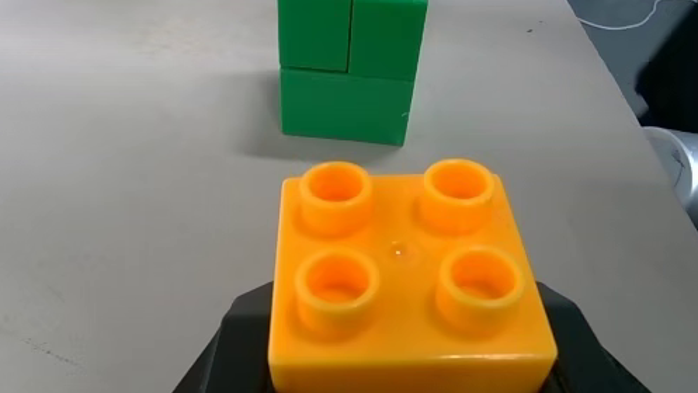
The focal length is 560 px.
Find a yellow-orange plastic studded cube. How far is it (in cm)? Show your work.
Position in the image: (413, 348)
Opposite edges: (271, 327), (546, 323)
Size in pixels = √((546 − 271)² + (327 − 323)²) = 275 px
Actual size ≈ 3.2 cm
Distance = focal length × actual size / size in pixels = 560 × 3.2 / 275 = 6.5 cm
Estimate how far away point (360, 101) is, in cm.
13.5
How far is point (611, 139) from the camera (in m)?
0.153
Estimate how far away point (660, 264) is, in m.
0.124
